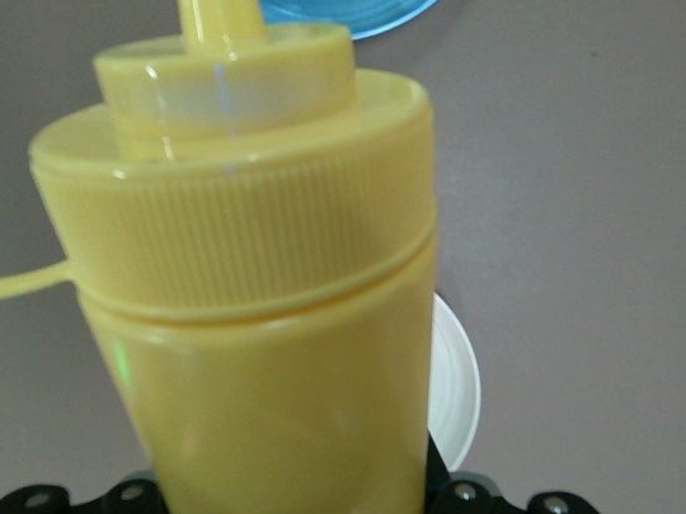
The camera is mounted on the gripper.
Looking at pixel (399, 444) and pixel (177, 212), the one further back is pixel (399, 444).
In this image, the depth of pixel (518, 357) is roughly 335 millimeters.
The z-distance from the camera to pixel (137, 500) is 108 millimeters.
